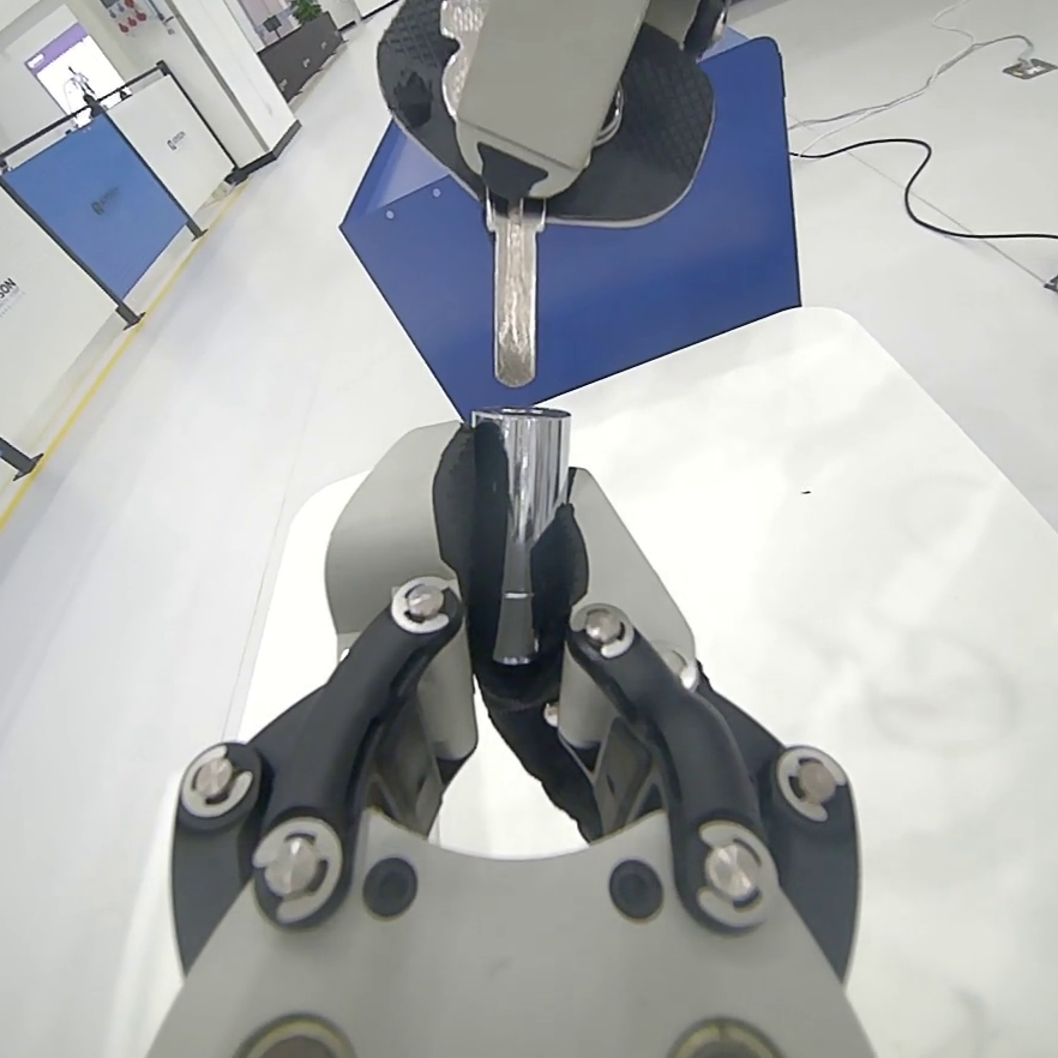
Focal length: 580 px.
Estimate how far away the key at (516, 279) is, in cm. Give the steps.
Physical size ~ 3.1 cm
Edge pixels: (516, 209), (516, 386)
Apparent size = 386 - 209 = 177 px
Depth = focal length * physical size / apparent size = 580 * 3.1 / 177 = 10.2 cm
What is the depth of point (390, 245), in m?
0.554
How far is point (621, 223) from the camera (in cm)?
10.3
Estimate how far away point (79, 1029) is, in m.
0.949
